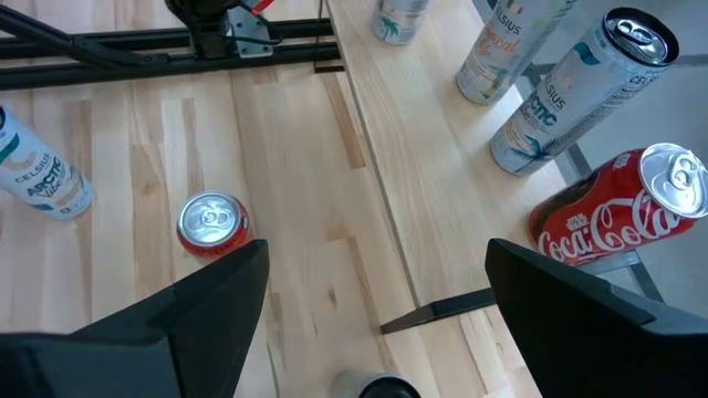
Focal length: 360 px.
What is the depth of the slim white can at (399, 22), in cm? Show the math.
Actual span ≈ 5.6 cm
Edge pixels: (372, 22), (422, 22)
Apparent span = 422 − 372 = 50 px
Depth = focal length × actual span / apparent span = 360 × 5.6 / 50 = 40.3 cm
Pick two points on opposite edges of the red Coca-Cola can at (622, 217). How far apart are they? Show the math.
Actual span ≈ 6.5 cm
Edge pixels: (605, 163), (632, 248)
Apparent span = √((632 − 605)² + (248 − 163)²) = 89 px
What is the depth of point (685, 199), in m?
0.23
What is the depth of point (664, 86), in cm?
197.7
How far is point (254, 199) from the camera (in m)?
0.47
